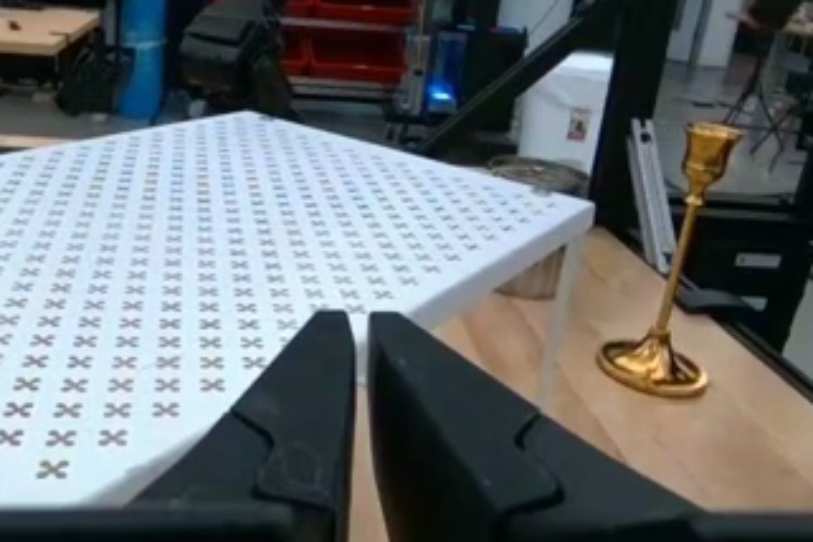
The forward distance from the fingertips along the approach axis to the white board near column 127, row 257 is 159 mm.
Seen from the wrist camera, the white board near column 127, row 257 is offset from the fingertips by 65 mm left.
